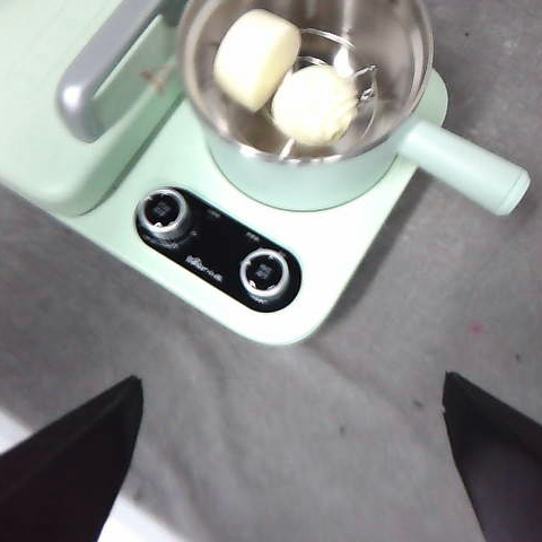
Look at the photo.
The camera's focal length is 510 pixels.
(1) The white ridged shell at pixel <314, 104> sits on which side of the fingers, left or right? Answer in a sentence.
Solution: With respect to the fingers, the white ridged shell at pixel <314, 104> is located on the right.
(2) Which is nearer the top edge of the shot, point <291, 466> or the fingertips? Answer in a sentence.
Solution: The fingertips are closer to the top edge than point <291, 466>.
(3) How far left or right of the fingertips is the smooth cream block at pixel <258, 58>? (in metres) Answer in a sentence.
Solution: Lining my fingers up with the smooth cream block at pixel <258, 58> takes a sideways move of 0.022 metres left.
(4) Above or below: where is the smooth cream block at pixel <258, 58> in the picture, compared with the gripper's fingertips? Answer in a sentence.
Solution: The smooth cream block at pixel <258, 58> appears above the gripper's fingertips in the picture.
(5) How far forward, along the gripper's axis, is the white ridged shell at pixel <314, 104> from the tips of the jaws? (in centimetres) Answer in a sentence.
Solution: The fingertips would draw even with the white ridged shell at pixel <314, 104> after a forward move of 23.7 centimetres.
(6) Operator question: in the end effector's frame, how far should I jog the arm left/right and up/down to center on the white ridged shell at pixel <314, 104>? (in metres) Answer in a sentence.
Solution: Aligning the claw with the white ridged shell at pixel <314, 104> in the gripper's frame takes 0.014 metres right and 0.053 metres up.
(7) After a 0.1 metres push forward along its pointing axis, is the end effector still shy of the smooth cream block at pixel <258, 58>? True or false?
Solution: True
